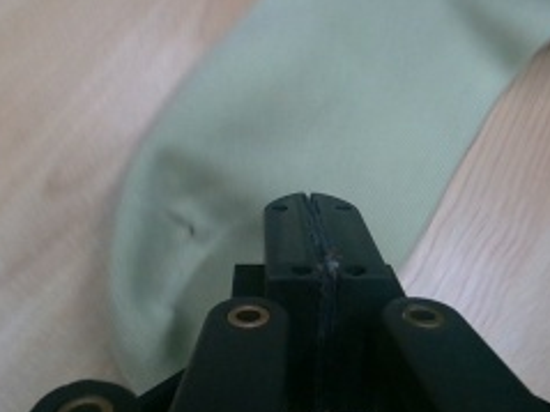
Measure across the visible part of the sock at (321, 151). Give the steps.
True size ≈ 7.3 cm
Edges: (203, 58), (421, 230)
Size in pixels = √((421 − 203)² + (230 − 58)²) = 278 px
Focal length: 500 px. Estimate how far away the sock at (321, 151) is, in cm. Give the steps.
Distance = focal length × true size / size in pixels = 500 × 7.3 / 278 = 13.1 cm
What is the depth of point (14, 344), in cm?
10.0
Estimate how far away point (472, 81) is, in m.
0.145
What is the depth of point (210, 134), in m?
0.124
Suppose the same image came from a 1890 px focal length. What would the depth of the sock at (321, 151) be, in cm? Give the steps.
Distance = focal length × true size / size in pixels = 1890 × 7.3 / 278 = 49.6 cm
